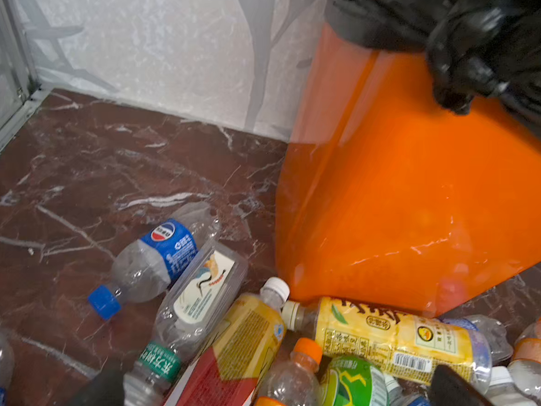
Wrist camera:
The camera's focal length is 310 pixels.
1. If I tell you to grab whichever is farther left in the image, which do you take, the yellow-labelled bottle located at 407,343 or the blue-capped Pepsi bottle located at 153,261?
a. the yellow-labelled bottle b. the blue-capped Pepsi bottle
b
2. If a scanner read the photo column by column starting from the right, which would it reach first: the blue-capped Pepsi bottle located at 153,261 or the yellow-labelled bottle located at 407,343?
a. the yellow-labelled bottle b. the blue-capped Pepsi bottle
a
